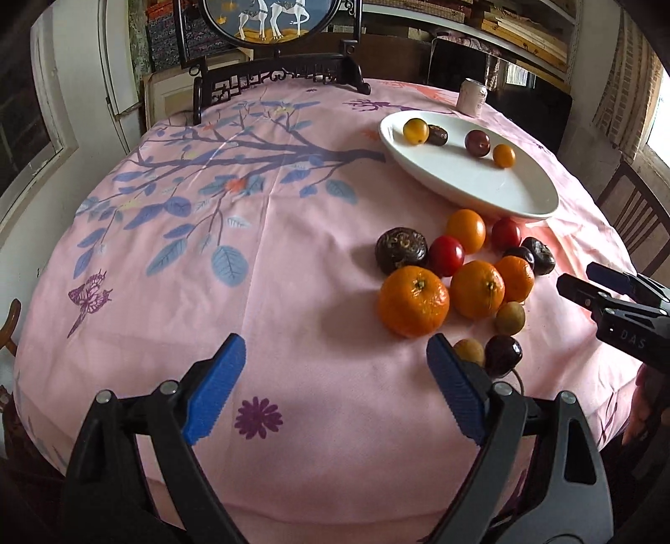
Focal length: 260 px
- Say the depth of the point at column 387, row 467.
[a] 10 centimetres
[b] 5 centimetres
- a
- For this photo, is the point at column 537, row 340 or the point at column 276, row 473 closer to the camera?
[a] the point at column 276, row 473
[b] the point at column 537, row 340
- a
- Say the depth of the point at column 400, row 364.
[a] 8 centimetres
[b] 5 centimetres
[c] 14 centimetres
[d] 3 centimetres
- c
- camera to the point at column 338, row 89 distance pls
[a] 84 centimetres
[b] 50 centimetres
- b
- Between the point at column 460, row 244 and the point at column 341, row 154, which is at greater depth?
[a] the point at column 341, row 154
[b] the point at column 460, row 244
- a
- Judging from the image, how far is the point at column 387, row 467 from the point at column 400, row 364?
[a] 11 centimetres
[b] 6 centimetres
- b
